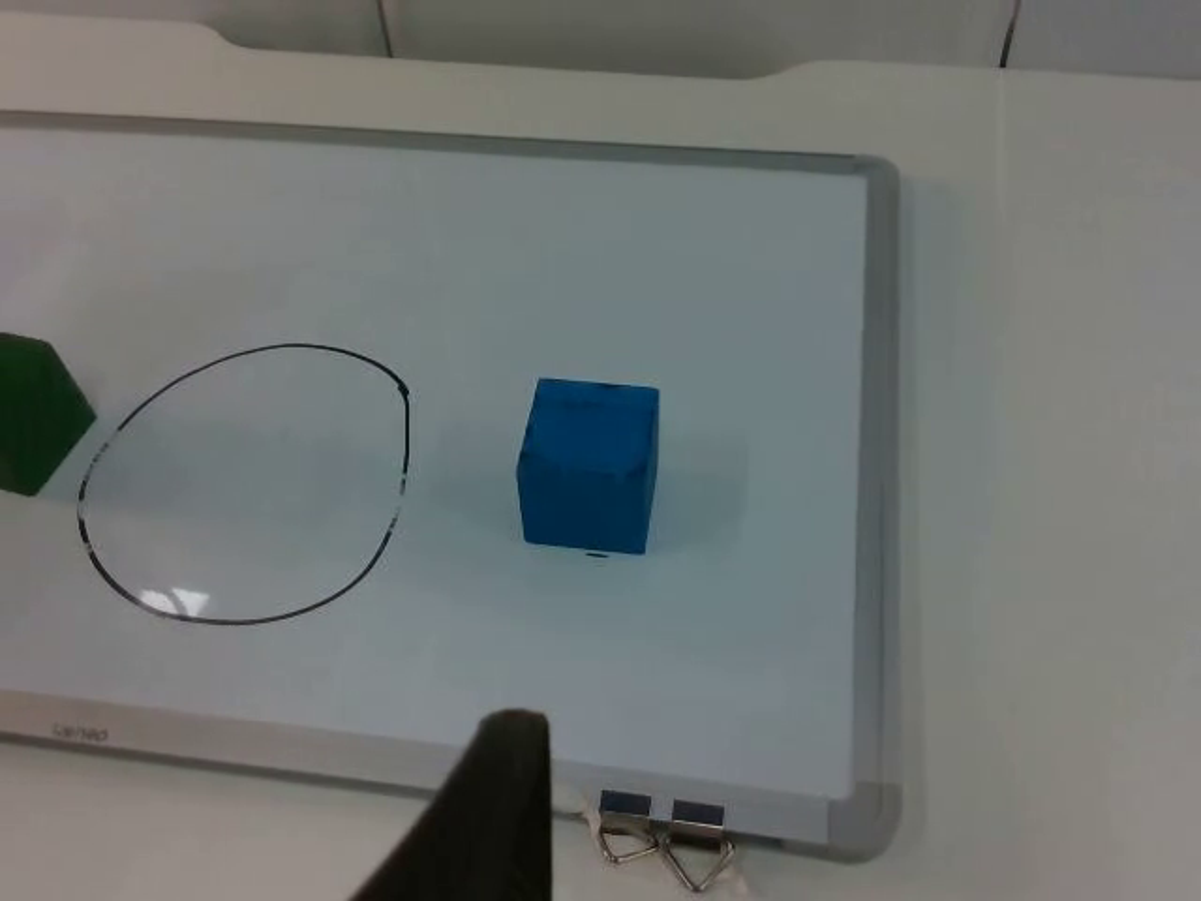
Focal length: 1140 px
> Am I right that the circle is wider than 9 centimeters? (Y/N)
Y.
> How wide is the blue cube located at x=590, y=451, for grasping purposes? Tell me briefly.
Roughly 5.3 centimeters.
> Quick one: depth of the circle? Tell me briefly.
Depth: 49.9 centimeters.
> Checking: how far is the green cube located at x=47, y=413 from the blue cube located at x=590, y=451? Tell me briefly.
About 24.4 centimeters apart.
> Which of the whiteboard and the blue cube located at x=590, y=451 is the camera farther from? Answer in a sentence.
The whiteboard, it's more distant.
